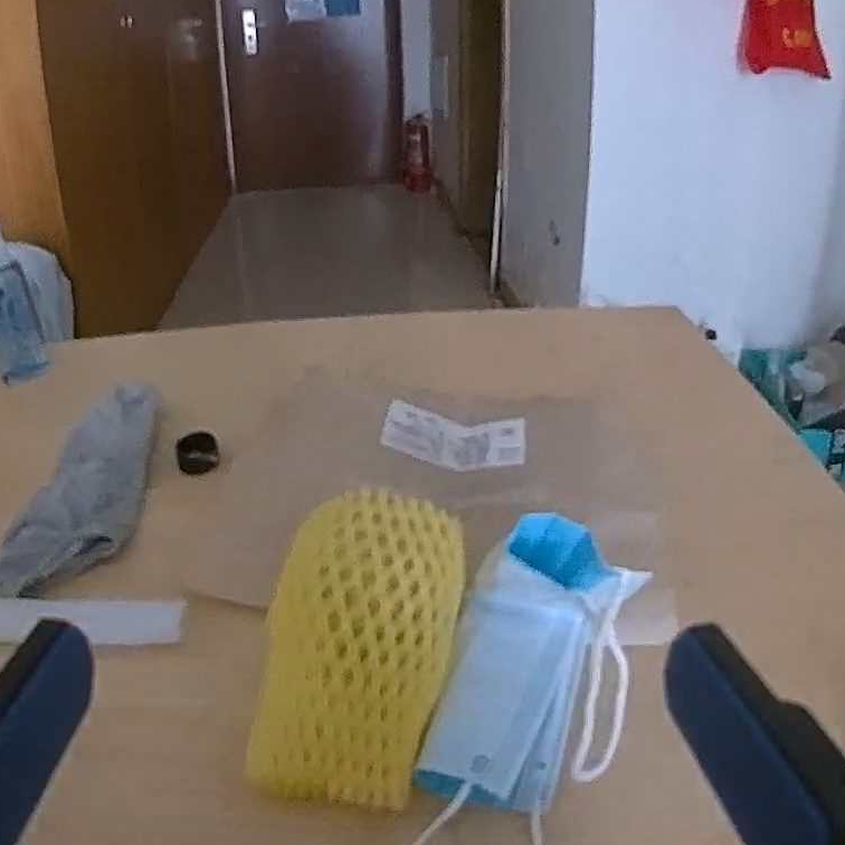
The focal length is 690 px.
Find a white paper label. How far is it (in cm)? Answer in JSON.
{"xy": [423, 434], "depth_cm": 37.3}
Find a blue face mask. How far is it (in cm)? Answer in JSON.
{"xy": [541, 610], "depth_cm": 24.7}
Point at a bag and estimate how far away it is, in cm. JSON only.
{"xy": [782, 16], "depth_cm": 111.7}
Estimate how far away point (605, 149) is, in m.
1.396
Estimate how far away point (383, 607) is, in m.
0.226
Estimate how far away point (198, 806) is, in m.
0.204
